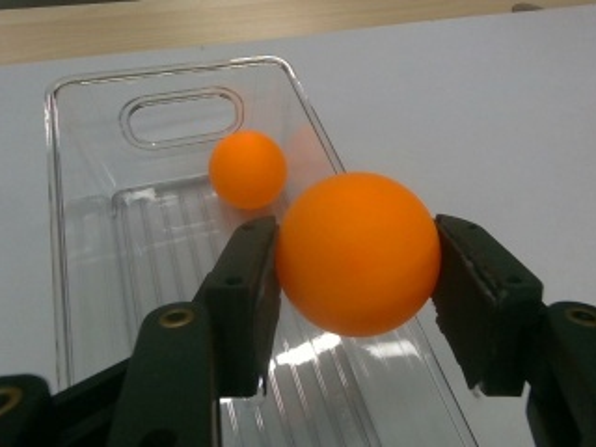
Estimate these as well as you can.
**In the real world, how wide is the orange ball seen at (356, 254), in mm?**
approximately 34 mm

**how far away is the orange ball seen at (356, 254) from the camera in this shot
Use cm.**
approximately 7.3 cm

